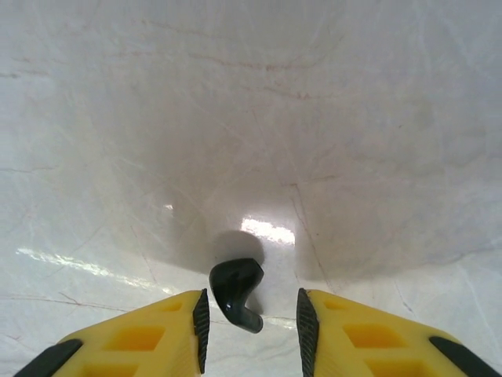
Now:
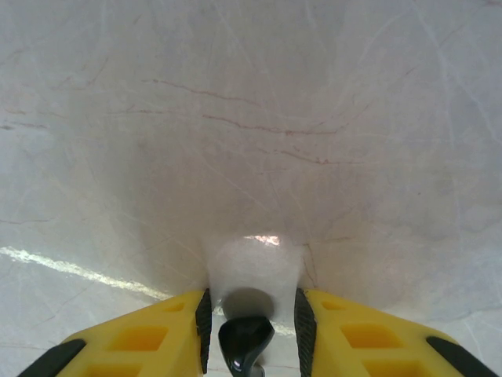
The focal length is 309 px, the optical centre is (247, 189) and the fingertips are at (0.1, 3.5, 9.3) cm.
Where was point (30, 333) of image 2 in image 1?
[42, 284]
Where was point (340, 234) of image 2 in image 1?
[326, 172]
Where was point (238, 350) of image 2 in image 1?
[230, 291]
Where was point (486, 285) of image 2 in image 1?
[476, 224]
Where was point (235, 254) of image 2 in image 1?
[227, 196]
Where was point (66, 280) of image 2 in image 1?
[72, 229]
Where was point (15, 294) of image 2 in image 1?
[27, 245]
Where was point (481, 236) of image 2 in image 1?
[466, 171]
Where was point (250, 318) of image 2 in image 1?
[241, 261]
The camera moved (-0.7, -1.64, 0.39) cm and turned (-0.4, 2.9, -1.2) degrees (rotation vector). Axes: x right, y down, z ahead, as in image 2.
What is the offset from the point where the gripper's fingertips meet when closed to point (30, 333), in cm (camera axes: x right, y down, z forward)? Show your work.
Match in image 1: (42, 284)
Lens distortion: small
With the camera's turn undone = (42, 284) rotated by (0.4, -2.9, 1.2) degrees = (17, 280)
Disparity in y = 280 − 333 = -53 px
Pixels from centre = 280 − 189 = 91 px
Depth = (focal length × move down − pixels from centre × move ahead) ÷ disparity = (309 × (-1.64) − 91 × 0.39) ÷ (-53) = (-506.76 − 35.49) ÷ (-53) = -542.25 ÷ (-53) = 10.2 cm
Right of the camera = (x − centre x) × depth ÷ focal length = (30 − 247) × 10.2 ÷ 309 = -7.2 cm
Down from the camera = (y − centre y) × depth ÷ focal length = (333 − 189) × 10.2 ÷ 309 = 4.8 cm
From the fingertips = (right, down, depth) − fingertips = (-7.2, 4.8, 10.2) − (0.1, 3.5, 9.3) = (-7.3, 1.3, 0.9) cm
Between the fingers? no
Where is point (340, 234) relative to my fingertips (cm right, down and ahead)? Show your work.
Match in image 1: (326, 172)
Lens distortion: small
With the camera's turn undone = (326, 172) rotated by (0.4, -2.9, 1.2) degrees = (310, 172)
Disparity in y = 172 − 234 = -62 px
Pixels from centre = 172 − 189 = -17 px
Depth = (focal length × move down − pixels from centre × move ahead) ÷ disparity = (309 × (-1.64) − (-17) × 0.39) ÷ (-62) = (-506.76 − (-6.63)) ÷ (-62) = -500.13 ÷ (-62) = 8.1 cm
Right of the camera = (x − centre x) × depth ÷ focal length = (340 − 247) × 8.1 ÷ 309 = 2.4 cm
Down from the camera = (y − centre y) × depth ÷ focal length = (234 − 189) × 8.1 ÷ 309 = 1.2 cm
From the fingertips = (right, down, depth) − fingertips = (2.4, 1.2, 8.1) − (0.1, 3.5, 9.3) = (2.3, -2.3, -1.2) cm
Between the fingers? no
